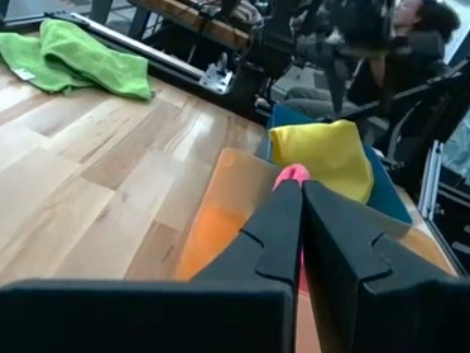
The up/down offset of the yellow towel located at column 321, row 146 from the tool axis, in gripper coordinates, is 14.6 centimeters down.
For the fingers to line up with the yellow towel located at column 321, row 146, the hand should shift 5.9 centimeters to the right.
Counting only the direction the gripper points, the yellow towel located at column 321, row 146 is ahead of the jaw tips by 40.0 centimeters.
